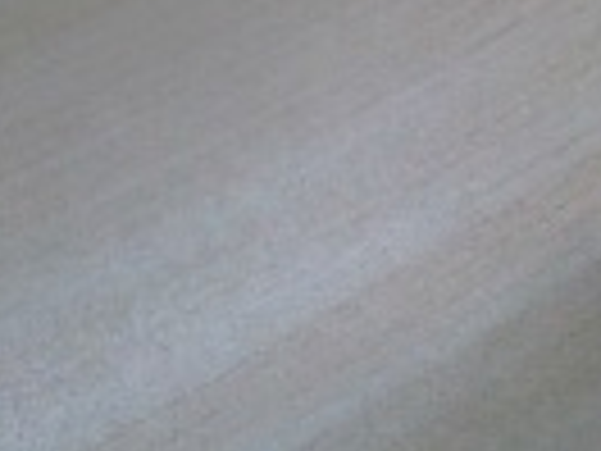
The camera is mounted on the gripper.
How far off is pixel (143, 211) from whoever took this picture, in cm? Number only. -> 10.8
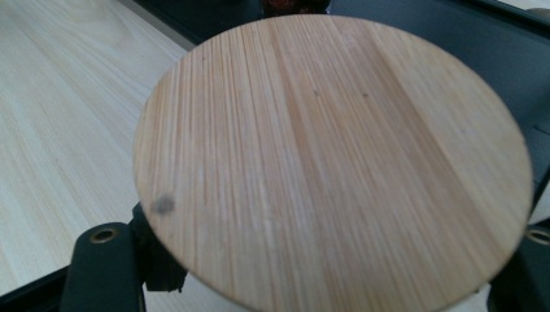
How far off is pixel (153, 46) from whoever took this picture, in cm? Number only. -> 24.8
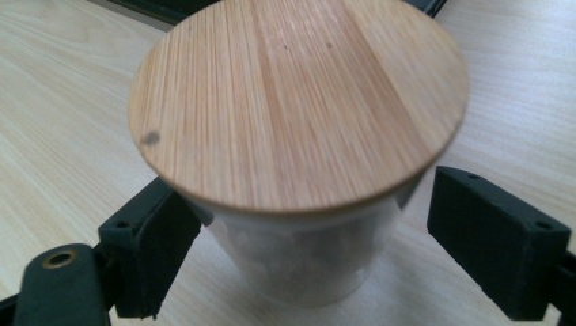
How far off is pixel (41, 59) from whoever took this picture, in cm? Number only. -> 22.9
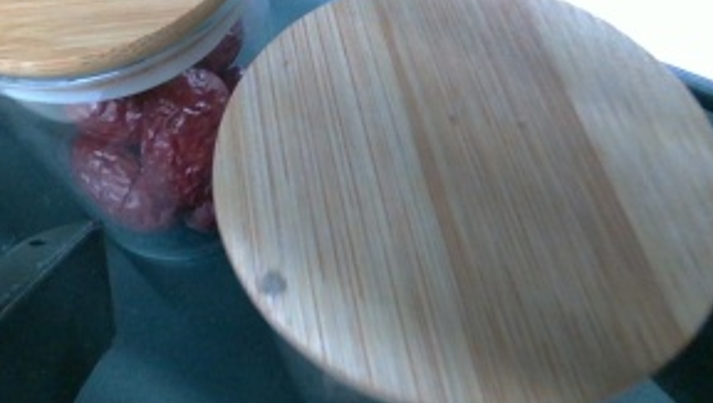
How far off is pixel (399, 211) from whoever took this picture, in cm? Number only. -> 7.0
